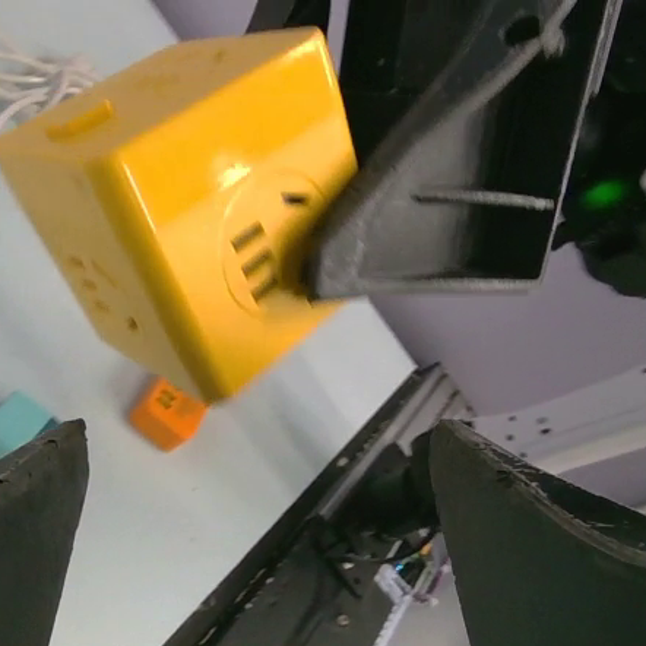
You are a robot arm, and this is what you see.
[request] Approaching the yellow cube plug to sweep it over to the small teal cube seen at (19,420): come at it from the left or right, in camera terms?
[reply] right
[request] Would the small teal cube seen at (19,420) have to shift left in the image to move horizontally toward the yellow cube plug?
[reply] no
